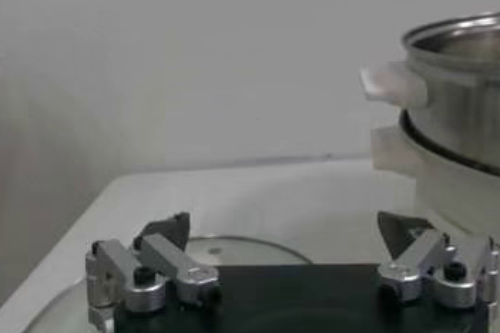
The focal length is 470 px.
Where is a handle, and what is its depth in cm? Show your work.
Position in the image: (393, 86)
Edge pixels: (362, 84), (426, 84)
Size in the image = 426 − 362 = 64 px
True size ≈ 4.7 cm
Distance from the camera = focal length × true size ÷ size in the image = 470 × 4.7 ÷ 64 = 34.5 cm
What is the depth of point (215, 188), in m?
0.666
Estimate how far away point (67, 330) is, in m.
0.416
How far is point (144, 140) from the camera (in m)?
0.742
